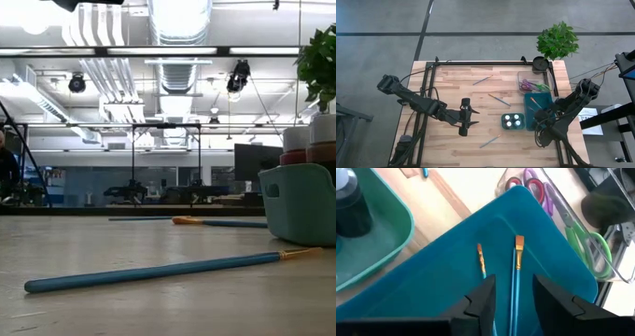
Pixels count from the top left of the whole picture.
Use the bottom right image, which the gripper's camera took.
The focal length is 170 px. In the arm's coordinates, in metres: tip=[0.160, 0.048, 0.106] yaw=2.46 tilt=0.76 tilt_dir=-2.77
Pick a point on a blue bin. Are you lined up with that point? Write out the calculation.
Blue bin: pixel (440, 270)
Where the gripper would land if lowered straight down: (468, 292)
Offset right in the picture ≈ -0.036 m
Offset up in the picture ≈ 0.026 m
Picture right, in the arm's axes = (cos(yaw), sin(yaw)) = (cos(2.46), sin(2.46)) = (-0.777, 0.630)
Picture up, in the arm's axes = (-sin(yaw), cos(yaw)) = (-0.630, -0.777)
Move = offset right · picture right + offset up · picture up = -0.036 · (-0.777, 0.630) + 0.026 · (-0.630, -0.777) = (0.012, -0.043) m
New position = tip + move = (0.160, 0.048) + (0.012, -0.043) = (0.172, 0.005) m
Distance to move = √(0.012² + (-0.043)²) = 0.045 m
Lined up (within 0.02 m)? 0.045 ≥ 0.02, so no
